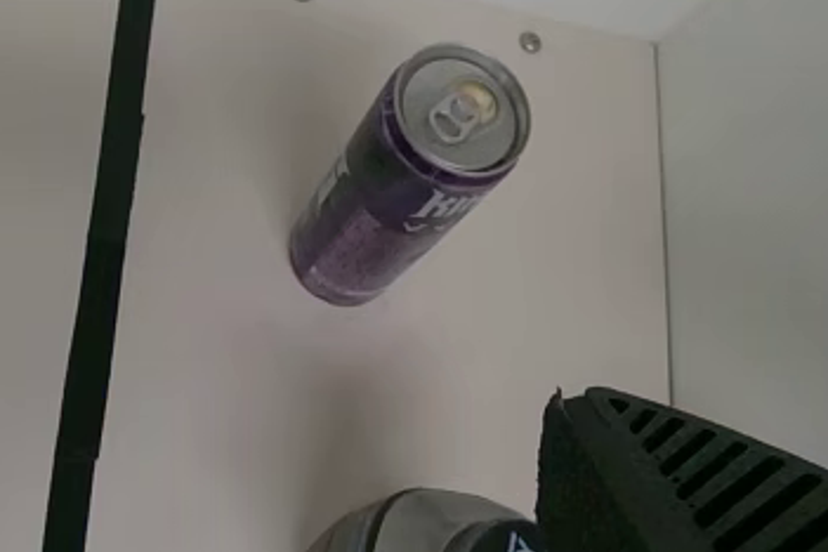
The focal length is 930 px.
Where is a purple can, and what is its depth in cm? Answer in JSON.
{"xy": [444, 130], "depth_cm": 33.7}
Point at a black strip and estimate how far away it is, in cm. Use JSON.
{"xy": [83, 409], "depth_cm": 42.9}
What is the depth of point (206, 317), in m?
0.454
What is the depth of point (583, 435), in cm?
9.8
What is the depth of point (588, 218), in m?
0.525
